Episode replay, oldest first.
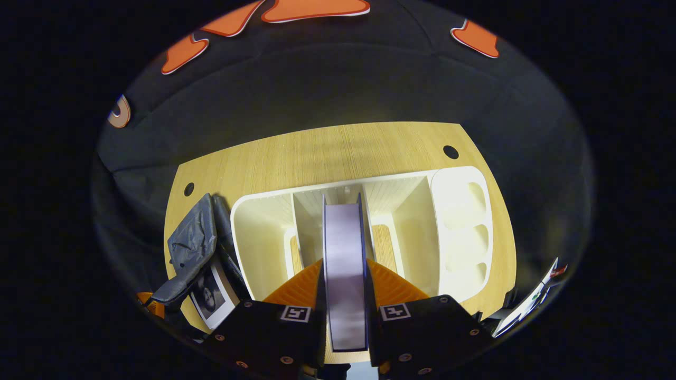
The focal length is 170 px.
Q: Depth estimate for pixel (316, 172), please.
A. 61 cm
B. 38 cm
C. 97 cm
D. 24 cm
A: B. 38 cm
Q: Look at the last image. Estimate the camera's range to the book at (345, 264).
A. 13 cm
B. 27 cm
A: A. 13 cm
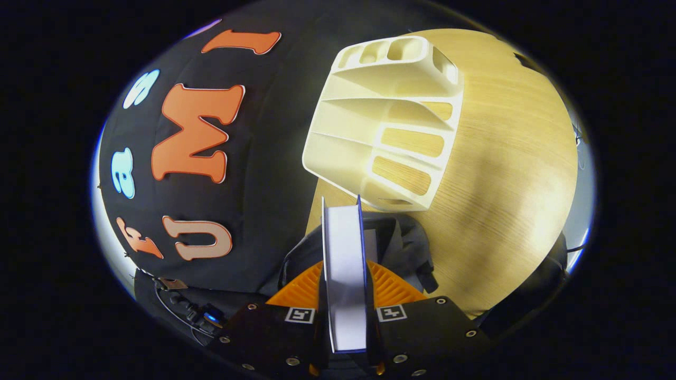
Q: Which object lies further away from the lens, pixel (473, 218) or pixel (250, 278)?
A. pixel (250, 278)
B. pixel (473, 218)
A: A. pixel (250, 278)
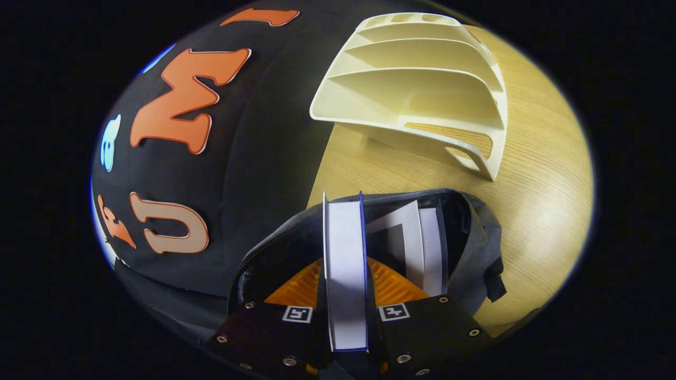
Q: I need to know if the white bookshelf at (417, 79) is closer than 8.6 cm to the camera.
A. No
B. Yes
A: A. No
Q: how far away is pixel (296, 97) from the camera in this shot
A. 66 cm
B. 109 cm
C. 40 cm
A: C. 40 cm
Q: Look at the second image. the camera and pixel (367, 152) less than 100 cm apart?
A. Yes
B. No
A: A. Yes
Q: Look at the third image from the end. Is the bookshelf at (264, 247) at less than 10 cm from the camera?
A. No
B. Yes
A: A. No
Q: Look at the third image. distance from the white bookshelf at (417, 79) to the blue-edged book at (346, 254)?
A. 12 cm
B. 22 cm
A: B. 22 cm
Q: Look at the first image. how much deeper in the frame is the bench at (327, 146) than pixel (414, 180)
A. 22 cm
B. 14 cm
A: A. 22 cm
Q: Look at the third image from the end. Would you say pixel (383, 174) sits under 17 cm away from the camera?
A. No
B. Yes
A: A. No
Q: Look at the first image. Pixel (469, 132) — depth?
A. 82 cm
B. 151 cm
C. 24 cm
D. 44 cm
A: D. 44 cm
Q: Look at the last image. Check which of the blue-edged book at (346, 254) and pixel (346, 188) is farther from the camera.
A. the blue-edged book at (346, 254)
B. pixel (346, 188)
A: B. pixel (346, 188)
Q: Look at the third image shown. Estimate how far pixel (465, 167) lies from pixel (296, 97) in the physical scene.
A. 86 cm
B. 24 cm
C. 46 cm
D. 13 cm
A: C. 46 cm
